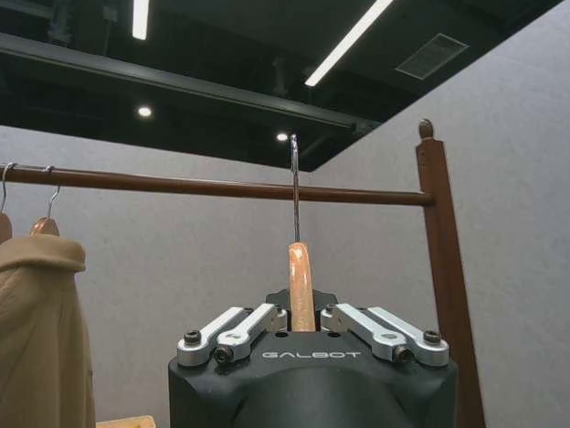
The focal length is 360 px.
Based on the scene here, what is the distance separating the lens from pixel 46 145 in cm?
138.3

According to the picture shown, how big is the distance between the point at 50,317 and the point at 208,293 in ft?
3.892

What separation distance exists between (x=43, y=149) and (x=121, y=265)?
1.790 ft

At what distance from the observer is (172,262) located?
1.503m

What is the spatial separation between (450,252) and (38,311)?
549 mm

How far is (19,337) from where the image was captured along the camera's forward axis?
1.136ft

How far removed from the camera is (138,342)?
1.380 m

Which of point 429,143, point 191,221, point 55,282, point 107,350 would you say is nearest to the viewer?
point 55,282

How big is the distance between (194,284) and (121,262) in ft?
1.000

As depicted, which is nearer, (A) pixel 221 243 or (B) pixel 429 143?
(B) pixel 429 143

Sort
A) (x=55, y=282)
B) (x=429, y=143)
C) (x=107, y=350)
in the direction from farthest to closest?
(x=107, y=350)
(x=429, y=143)
(x=55, y=282)

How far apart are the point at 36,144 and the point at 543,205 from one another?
1.699 m

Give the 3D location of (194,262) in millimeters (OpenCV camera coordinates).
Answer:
(-397, 209, 1548)

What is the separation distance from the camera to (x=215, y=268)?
5.188 ft

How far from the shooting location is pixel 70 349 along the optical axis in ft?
1.594

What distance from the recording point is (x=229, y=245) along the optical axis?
5.369 ft

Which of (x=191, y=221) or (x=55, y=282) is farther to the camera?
(x=191, y=221)

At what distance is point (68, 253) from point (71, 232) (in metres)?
1.109

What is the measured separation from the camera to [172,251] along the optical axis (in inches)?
59.59

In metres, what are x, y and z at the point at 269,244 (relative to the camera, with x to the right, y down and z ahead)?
(-0.075, 0.148, 1.738)

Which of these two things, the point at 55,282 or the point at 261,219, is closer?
the point at 55,282

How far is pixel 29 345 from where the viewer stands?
35.7 cm

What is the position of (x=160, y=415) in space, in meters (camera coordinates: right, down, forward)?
(-0.479, 0.774, 1.344)
